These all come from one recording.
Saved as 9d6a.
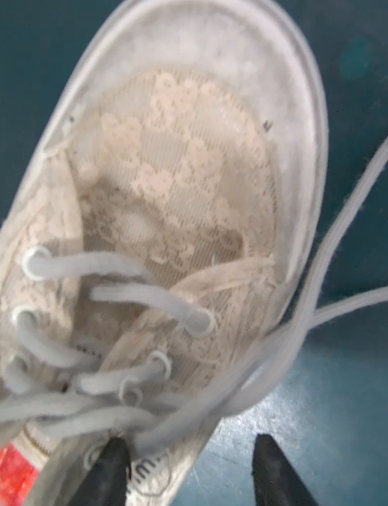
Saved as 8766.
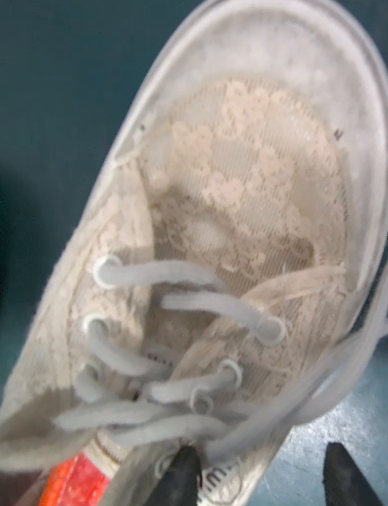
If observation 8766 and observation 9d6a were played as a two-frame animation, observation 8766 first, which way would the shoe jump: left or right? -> Left
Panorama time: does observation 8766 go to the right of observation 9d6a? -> No
